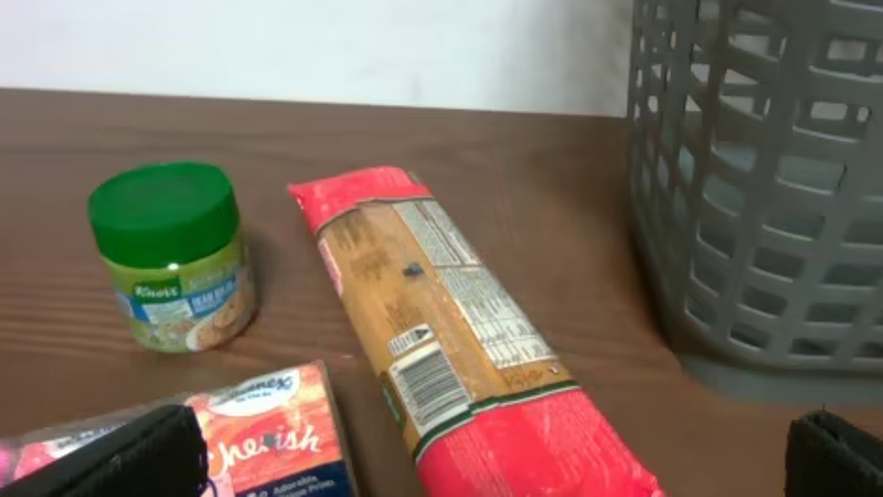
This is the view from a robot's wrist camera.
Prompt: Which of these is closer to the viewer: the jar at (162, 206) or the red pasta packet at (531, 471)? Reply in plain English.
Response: Of the jar at (162, 206) and the red pasta packet at (531, 471), the camera is closer to the red pasta packet.

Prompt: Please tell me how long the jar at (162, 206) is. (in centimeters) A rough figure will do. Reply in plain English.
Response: Along its longest axis, the jar at (162, 206) measures 10 cm.

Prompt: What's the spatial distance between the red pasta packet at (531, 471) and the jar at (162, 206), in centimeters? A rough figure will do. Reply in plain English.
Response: The jar at (162, 206) lies at a distance from the red pasta packet at (531, 471) of about 21 cm.

